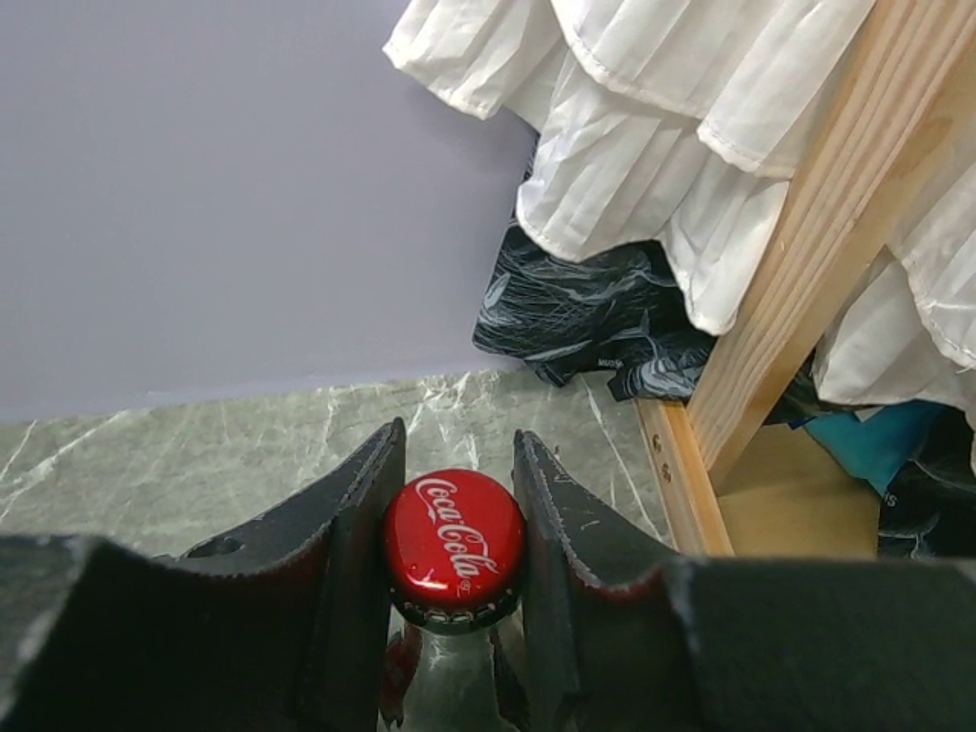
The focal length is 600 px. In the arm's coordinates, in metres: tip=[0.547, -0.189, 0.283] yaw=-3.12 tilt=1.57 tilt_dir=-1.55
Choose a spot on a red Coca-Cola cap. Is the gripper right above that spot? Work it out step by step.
Red Coca-Cola cap: at (452, 526)
Spot straight below the gripper: (469, 676)
Offset right in the picture ≈ -0.001 m
Offset up in the picture ≈ -0.034 m (measured in the arm's xy plane; from this camera angle, the point appears above the landing spot)
Picture right, in the arm's axes = (cos(yaw), sin(yaw)) = (cos(-3.12), sin(-3.12)) = (-1.000, -0.022)
Picture up, in the arm's axes = (-sin(yaw), cos(yaw)) = (0.022, -1.000)
Move = offset right · picture right + offset up · picture up = -0.001 · (-1.000, -0.022) + (-0.034) · (0.022, -1.000) = (0.000, 0.034) m
Goal = tip + move = (0.547, -0.189) + (0.000, 0.034) = (0.547, -0.155) m
Length of the move = √(0.000² + 0.034²) = 0.034 m
Lined up (within 0.02 m)? 0.034 ≥ 0.02, so no
